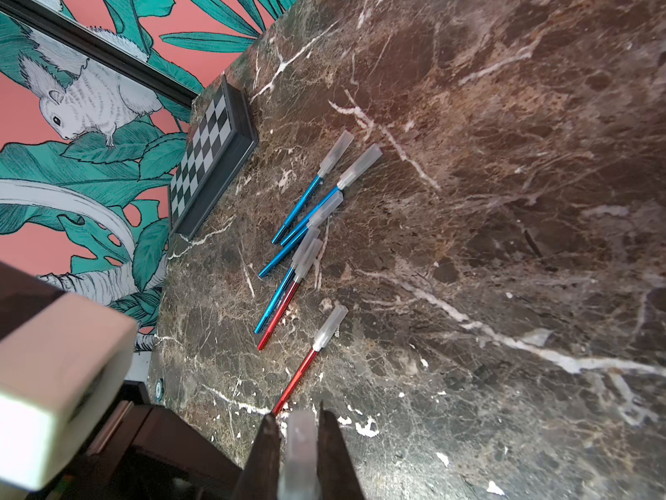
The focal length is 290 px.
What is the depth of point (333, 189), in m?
0.279
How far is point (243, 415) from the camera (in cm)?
35.1
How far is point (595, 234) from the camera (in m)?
0.147
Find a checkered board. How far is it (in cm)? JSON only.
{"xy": [223, 143], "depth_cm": 42.2}
